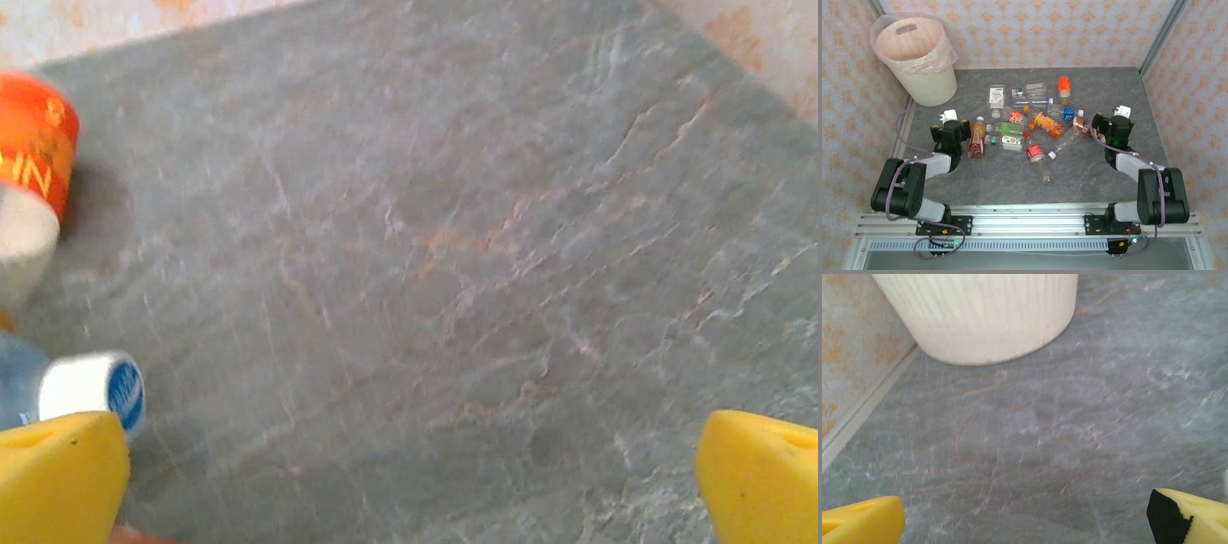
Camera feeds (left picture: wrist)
How much further along its pointing direction must the tool tip go to reach the level of the orange-labelled bottle at pixel column 0, row 156?
[A] 0.082 m
[B] 0.018 m
[C] 0.038 m
[D] 0.176 m
D
For alignment with the orange-labelled bottle at pixel column 0, row 156, is a rightward move of the end effector required?
[A] No
[B] Yes
A
